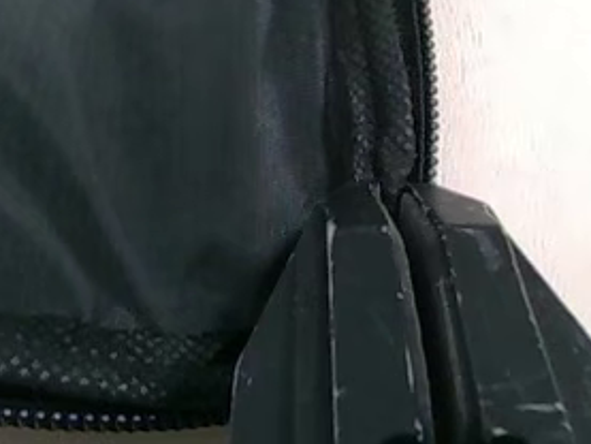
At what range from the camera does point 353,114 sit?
0.103 metres

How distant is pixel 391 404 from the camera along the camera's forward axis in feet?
0.204

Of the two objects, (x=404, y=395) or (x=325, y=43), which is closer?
(x=404, y=395)

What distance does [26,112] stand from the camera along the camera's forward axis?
113 millimetres

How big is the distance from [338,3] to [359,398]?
64 millimetres

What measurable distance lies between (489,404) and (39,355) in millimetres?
51

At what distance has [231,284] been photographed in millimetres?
97

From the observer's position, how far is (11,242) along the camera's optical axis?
0.103 m

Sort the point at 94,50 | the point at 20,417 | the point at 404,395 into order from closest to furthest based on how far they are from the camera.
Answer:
the point at 404,395
the point at 20,417
the point at 94,50

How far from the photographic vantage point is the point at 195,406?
9.0cm

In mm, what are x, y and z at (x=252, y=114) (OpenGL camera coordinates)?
(-5, 14, -106)

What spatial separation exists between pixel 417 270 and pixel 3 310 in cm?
4.9

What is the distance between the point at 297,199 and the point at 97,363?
29 millimetres

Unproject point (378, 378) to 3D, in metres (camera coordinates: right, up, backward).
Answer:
(0.006, -0.012, -0.064)

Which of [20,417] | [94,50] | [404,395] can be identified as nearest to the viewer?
[404,395]

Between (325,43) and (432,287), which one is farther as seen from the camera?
(325,43)

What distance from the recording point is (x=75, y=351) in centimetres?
9.3

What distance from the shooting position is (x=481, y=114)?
117mm

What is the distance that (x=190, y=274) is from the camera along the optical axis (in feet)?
0.323

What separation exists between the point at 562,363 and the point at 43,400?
2.10 inches

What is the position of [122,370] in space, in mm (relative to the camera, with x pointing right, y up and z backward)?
(-18, -16, -91)

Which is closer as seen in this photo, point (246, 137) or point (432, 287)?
point (432, 287)
